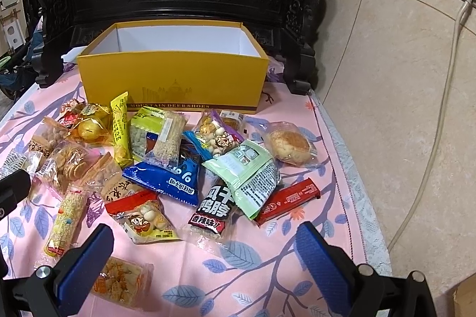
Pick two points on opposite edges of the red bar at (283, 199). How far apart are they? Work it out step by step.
True span ≈ 3.2 cm
Edges: (279, 189), (289, 211)
Span in the image = √((289 - 279)² + (211 - 189)²) = 24 px
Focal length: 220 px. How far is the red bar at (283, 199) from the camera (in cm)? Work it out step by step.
Distance = focal length · true span / span in the image = 220 · 3.2 / 24 = 29.3 cm
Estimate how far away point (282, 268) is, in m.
0.227
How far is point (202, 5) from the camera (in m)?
0.487
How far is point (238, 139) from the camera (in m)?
0.315
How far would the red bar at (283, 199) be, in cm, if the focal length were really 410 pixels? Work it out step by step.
Distance = focal length · true span / span in the image = 410 · 3.2 / 24 = 54.7 cm
